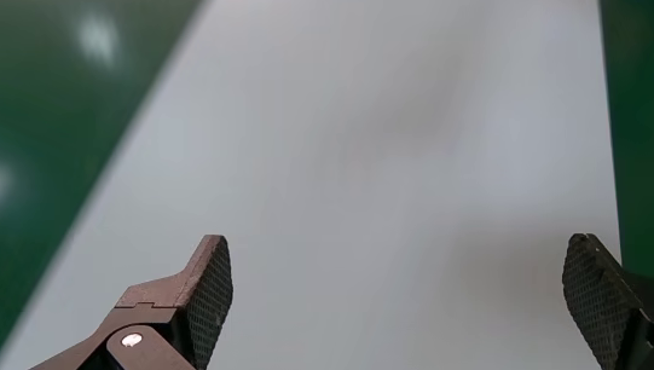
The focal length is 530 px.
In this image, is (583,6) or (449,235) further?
(583,6)

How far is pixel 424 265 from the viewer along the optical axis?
0.492 meters

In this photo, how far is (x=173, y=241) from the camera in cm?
52.2

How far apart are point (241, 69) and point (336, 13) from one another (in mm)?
149

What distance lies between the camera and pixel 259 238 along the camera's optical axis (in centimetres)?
51.8

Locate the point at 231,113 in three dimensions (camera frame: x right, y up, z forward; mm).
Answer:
(-107, 80, 607)

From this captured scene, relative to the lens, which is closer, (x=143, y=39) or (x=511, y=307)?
(x=511, y=307)

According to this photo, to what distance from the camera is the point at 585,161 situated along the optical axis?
0.549 meters

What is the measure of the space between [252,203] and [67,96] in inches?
10.39

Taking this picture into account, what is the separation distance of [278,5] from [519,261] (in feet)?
1.461

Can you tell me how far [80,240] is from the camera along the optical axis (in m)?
0.523

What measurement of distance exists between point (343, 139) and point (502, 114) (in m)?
0.182

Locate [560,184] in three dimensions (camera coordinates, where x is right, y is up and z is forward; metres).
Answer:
(0.243, 0.001, 0.535)

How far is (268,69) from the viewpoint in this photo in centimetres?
64.1

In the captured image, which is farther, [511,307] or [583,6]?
[583,6]

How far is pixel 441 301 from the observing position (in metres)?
0.471

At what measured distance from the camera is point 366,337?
18.03 inches

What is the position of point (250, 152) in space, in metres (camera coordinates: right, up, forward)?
(-0.081, 0.034, 0.577)

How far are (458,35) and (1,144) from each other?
21.23 inches

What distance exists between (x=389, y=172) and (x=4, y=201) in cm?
39.4

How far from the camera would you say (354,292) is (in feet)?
1.581
